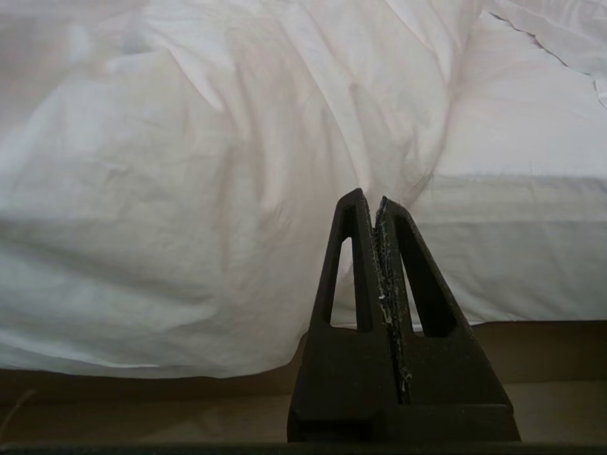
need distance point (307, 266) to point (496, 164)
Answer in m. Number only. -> 0.250
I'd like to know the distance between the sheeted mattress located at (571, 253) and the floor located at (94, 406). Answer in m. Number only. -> 0.951
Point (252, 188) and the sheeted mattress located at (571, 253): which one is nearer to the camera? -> point (252, 188)
